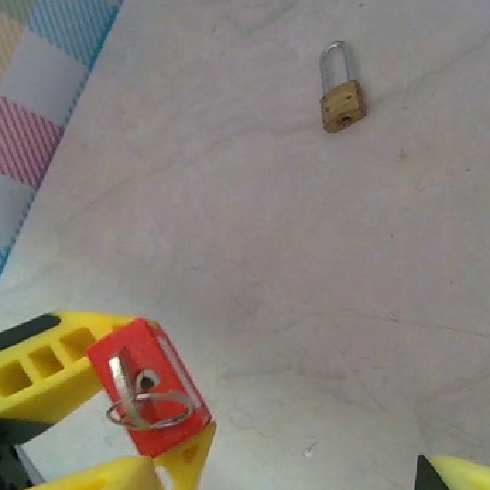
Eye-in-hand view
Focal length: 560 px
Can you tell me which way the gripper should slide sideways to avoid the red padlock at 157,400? right
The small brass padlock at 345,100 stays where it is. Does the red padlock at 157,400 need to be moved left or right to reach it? right
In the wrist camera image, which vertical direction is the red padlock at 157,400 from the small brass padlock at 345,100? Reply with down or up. down
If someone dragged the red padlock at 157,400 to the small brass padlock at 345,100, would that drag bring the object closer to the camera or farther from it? farther
